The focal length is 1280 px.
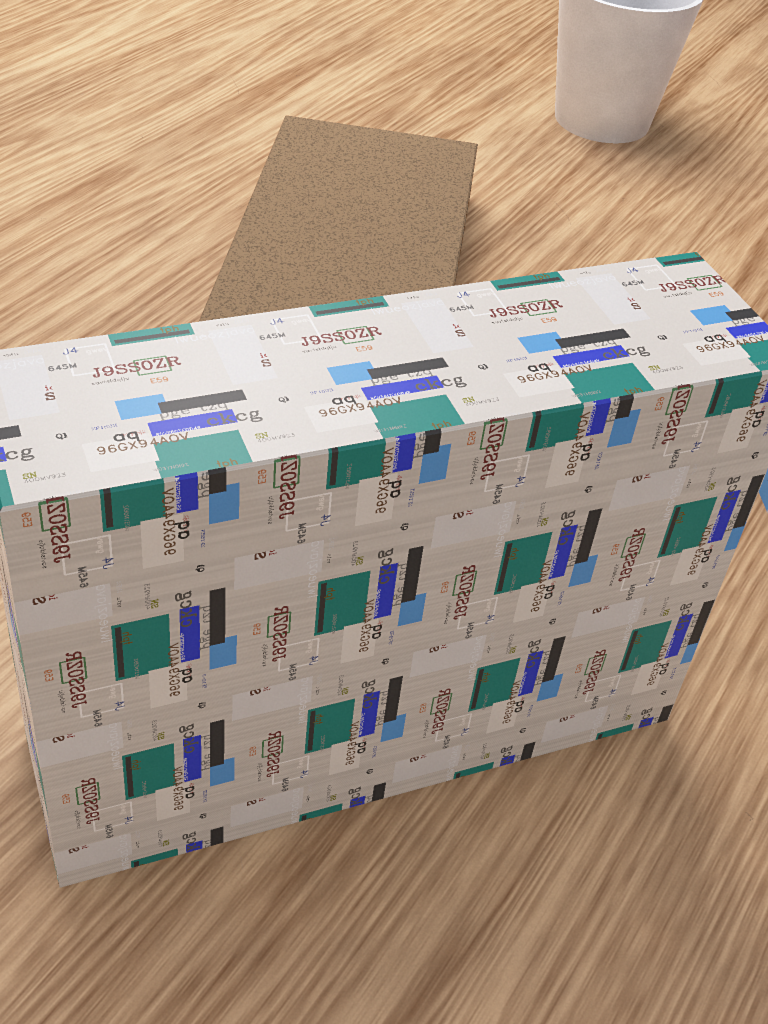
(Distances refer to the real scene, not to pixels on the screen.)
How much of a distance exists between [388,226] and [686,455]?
29.3cm

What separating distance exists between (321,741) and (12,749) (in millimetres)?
108

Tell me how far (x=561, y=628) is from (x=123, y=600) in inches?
5.44

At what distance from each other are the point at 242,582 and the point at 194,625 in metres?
0.017

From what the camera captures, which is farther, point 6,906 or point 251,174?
point 251,174

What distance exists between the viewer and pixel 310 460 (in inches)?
11.58

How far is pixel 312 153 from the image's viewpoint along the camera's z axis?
64.5 cm

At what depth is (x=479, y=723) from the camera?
0.399 metres

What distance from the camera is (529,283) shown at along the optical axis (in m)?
0.353

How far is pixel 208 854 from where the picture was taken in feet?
1.276

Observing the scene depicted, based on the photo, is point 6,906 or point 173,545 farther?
point 6,906

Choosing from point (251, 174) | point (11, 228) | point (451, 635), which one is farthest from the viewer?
point (251, 174)

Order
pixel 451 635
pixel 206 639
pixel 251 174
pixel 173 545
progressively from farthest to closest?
pixel 251 174 > pixel 451 635 > pixel 206 639 > pixel 173 545

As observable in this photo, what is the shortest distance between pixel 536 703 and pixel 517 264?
309 millimetres

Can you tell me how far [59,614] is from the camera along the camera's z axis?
0.298 m

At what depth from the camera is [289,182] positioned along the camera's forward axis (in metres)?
0.622

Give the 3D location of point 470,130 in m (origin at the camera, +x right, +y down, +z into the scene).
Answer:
(0.051, -0.224, 0.750)

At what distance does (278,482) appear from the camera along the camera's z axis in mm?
295

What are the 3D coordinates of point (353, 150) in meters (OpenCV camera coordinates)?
(-0.016, -0.184, 0.651)

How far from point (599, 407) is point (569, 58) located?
476 millimetres

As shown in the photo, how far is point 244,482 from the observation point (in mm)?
291

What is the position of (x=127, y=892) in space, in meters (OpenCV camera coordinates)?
(-0.076, 0.113, 0.377)

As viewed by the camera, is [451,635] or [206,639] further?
[451,635]
